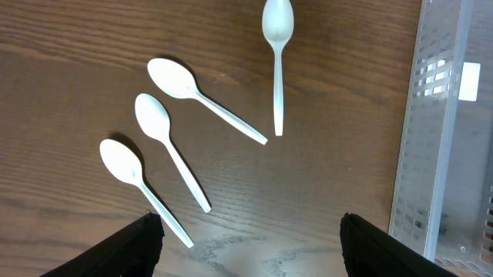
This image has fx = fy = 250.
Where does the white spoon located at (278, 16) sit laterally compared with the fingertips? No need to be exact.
4 centimeters to the right.
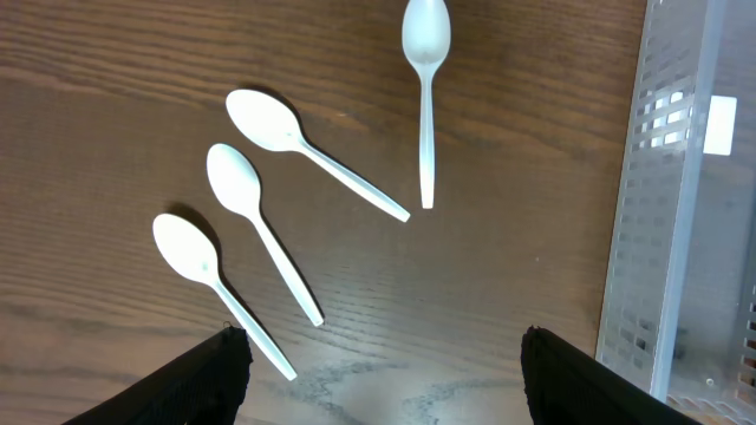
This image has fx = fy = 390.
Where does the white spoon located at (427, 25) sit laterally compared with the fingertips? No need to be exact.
4 centimeters to the right.
